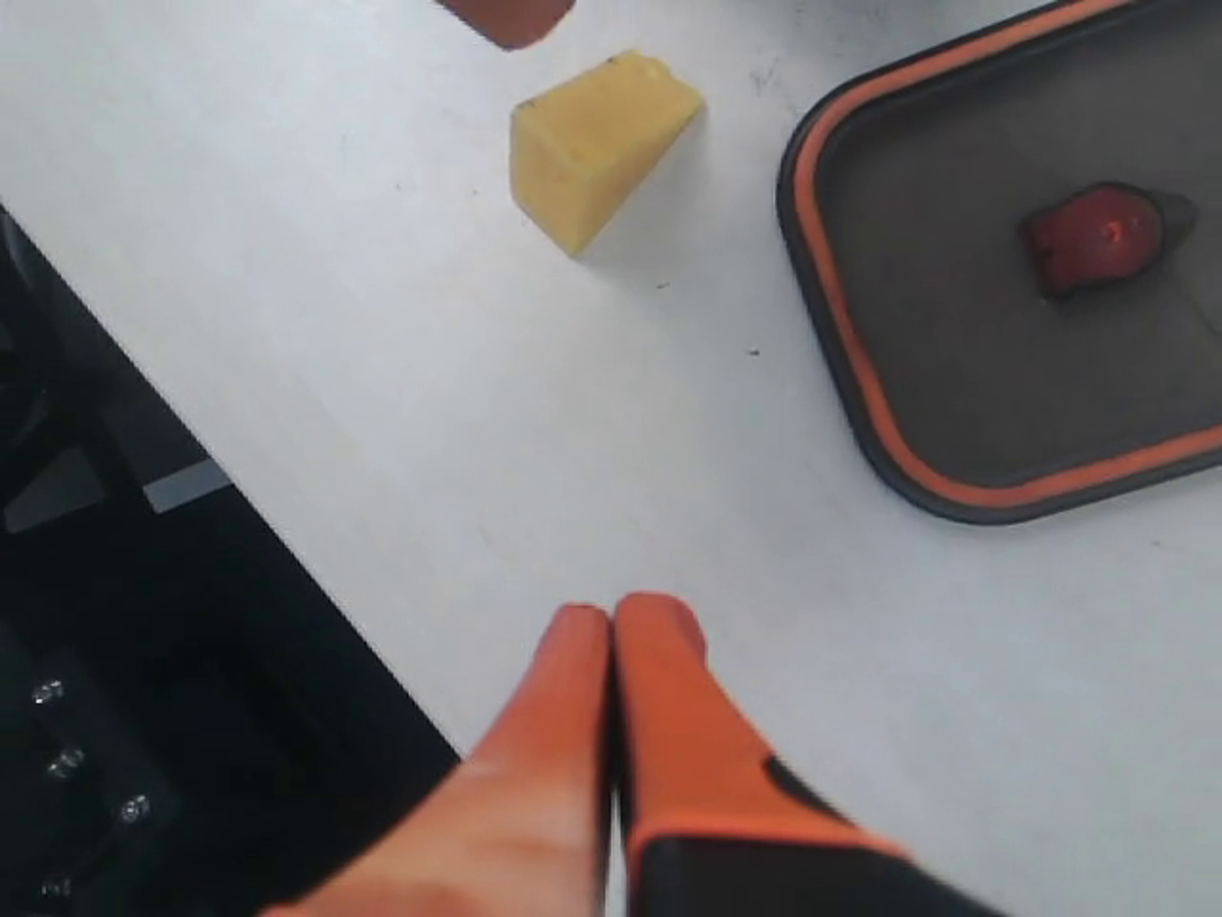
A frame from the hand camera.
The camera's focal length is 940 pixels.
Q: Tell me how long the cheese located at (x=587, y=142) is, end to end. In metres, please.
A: about 0.067 m
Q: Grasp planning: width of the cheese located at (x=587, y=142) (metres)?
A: about 0.044 m
